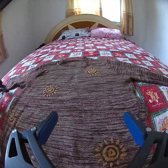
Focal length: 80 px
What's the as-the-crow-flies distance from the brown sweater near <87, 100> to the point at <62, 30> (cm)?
185.3 cm

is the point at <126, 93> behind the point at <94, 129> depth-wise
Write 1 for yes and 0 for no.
1

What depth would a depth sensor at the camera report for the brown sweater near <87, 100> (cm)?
18.5 cm

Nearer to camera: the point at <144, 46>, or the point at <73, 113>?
The point at <73, 113>

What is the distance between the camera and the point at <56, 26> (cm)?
138.6 cm

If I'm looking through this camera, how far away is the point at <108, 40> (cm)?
94.0 cm

